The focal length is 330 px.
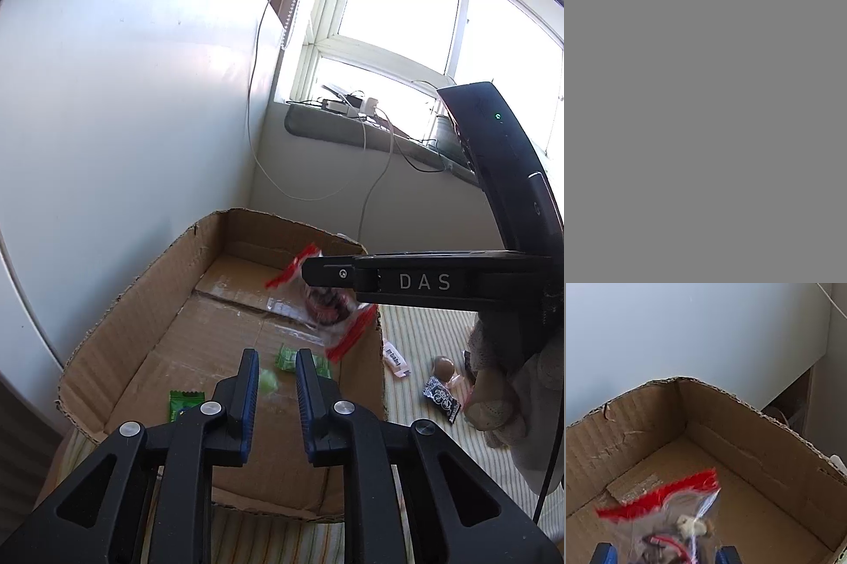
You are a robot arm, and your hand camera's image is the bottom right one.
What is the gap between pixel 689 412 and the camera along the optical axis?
25.4cm

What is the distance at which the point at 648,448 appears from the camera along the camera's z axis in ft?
0.83

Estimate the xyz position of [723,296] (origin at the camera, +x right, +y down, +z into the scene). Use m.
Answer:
(0.020, -0.131, 0.323)

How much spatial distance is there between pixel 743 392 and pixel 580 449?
261 mm

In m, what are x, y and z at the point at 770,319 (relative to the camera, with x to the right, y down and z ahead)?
(0.084, -0.134, 0.404)

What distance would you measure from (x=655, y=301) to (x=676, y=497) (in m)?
0.20

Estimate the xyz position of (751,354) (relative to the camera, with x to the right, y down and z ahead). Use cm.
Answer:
(5.7, -8.7, 40.7)

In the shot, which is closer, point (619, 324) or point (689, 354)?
point (619, 324)

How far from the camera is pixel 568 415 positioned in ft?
0.81

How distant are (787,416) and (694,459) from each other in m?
0.46

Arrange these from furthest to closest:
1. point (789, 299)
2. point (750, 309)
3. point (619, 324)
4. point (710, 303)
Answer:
point (789, 299) → point (750, 309) → point (710, 303) → point (619, 324)

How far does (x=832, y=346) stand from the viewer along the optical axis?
566 millimetres

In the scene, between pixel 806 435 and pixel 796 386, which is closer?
pixel 796 386

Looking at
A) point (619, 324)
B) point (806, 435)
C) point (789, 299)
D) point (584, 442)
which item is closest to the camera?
point (584, 442)

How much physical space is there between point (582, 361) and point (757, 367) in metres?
0.25

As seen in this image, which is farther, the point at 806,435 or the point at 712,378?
the point at 806,435

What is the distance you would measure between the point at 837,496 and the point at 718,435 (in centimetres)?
10.2

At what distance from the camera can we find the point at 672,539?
4.06 inches

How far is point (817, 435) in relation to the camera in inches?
27.96

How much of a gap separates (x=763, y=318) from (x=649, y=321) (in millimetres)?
176

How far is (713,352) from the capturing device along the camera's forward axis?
1.147 ft

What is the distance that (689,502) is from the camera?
0.12 m

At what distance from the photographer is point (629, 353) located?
26.7 cm
